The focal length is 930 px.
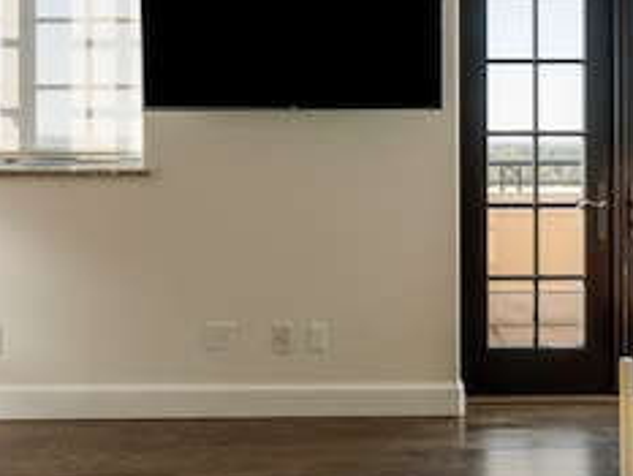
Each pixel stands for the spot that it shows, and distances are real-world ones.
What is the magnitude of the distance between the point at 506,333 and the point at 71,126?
7.32 ft

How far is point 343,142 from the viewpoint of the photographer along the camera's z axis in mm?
4170

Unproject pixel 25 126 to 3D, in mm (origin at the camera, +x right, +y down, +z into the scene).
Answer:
(-1304, -518, 4339)

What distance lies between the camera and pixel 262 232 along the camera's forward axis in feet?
13.9

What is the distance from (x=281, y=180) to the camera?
4.22 m

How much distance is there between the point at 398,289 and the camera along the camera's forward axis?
4.24m

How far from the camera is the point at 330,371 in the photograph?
4.30m

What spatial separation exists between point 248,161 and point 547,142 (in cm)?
140

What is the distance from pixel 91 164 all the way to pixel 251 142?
28.7 inches

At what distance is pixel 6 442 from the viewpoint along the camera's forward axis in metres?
4.11

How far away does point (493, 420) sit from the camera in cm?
417

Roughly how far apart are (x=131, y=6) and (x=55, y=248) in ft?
3.72

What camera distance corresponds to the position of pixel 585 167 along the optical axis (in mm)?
4321

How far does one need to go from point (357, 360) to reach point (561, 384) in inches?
39.1

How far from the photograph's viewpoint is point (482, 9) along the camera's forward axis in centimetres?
424

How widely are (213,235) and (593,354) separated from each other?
6.10ft

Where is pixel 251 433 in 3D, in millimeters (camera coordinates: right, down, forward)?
(-259, 801, 4100)

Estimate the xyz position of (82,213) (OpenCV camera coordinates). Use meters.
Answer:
(-1.03, -0.12, 4.29)
